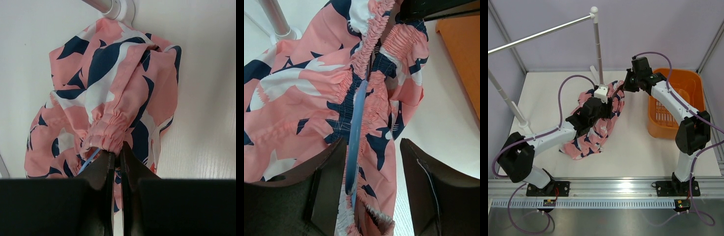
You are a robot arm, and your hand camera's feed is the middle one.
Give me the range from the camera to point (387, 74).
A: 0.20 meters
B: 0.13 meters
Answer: A
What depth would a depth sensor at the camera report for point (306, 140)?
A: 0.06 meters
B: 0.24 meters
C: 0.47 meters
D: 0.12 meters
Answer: B
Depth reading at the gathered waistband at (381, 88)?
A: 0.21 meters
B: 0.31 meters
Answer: A
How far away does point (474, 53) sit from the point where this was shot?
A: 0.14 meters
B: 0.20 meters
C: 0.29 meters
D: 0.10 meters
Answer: C
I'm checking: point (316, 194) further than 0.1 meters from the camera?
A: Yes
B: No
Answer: B
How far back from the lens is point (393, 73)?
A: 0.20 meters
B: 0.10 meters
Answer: A
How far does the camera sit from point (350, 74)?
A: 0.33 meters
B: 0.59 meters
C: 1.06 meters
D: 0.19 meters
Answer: D
